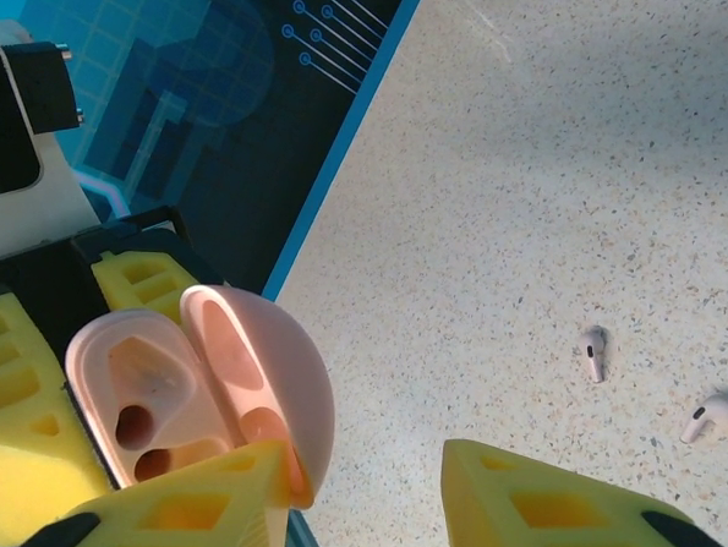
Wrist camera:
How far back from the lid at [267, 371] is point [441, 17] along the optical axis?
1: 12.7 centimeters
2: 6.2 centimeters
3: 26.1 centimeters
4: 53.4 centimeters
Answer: 4
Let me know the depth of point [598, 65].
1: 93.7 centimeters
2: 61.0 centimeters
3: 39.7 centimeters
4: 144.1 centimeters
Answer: 3
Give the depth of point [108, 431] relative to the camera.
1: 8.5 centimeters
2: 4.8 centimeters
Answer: 1
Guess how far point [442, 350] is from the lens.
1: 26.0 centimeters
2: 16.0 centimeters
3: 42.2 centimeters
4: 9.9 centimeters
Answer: 3
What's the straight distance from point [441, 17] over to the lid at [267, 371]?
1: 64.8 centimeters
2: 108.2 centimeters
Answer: 1
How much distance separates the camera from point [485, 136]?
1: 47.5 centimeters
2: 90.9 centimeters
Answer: 1
